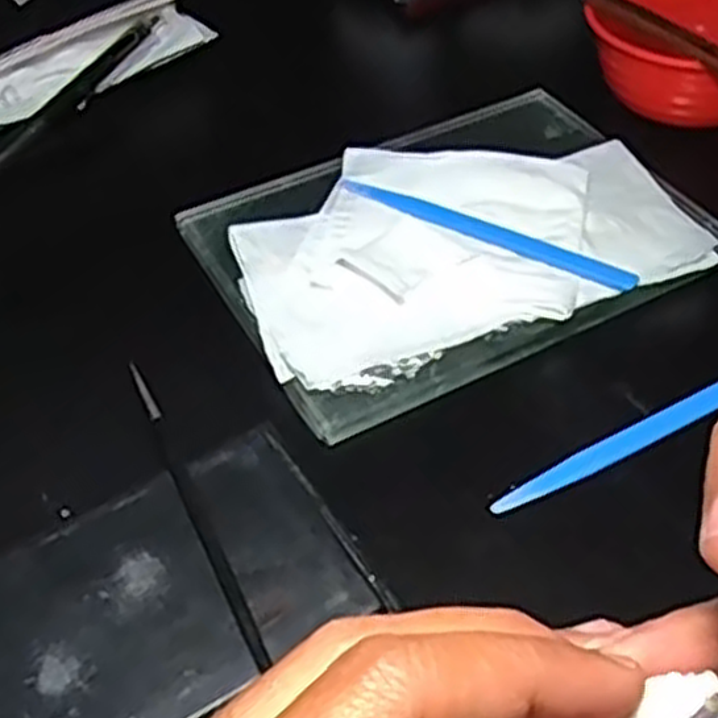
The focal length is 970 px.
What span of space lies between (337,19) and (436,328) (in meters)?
0.330

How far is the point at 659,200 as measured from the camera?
415 mm

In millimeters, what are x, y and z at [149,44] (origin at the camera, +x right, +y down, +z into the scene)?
(-111, -168, 520)

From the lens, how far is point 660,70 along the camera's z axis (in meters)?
0.434

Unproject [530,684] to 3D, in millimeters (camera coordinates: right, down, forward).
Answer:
(27, 50, 151)

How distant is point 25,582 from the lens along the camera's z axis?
30.4cm

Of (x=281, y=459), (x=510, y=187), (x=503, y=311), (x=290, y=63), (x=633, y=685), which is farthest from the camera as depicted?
(x=290, y=63)

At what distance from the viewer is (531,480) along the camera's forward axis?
0.332 m

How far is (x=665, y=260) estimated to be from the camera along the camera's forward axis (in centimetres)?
38.6

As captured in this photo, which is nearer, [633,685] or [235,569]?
[633,685]

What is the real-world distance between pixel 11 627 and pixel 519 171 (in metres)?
0.268

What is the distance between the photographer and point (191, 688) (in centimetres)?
27.8

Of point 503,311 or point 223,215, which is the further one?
point 223,215

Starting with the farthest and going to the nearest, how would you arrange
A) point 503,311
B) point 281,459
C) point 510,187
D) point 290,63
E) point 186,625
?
point 290,63 → point 510,187 → point 503,311 → point 281,459 → point 186,625

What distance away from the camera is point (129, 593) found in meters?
0.298

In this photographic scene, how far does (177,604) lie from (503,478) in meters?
0.115

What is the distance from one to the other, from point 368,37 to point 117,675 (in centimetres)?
46.3

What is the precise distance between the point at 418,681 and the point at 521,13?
534 mm

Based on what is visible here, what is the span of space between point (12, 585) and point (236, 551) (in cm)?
6.8

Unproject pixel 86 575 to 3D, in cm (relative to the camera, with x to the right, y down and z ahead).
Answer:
(-8.3, 6.5, 30.4)

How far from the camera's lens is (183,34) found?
52.6 centimetres

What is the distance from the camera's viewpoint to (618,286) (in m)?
0.379

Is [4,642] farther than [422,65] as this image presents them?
No
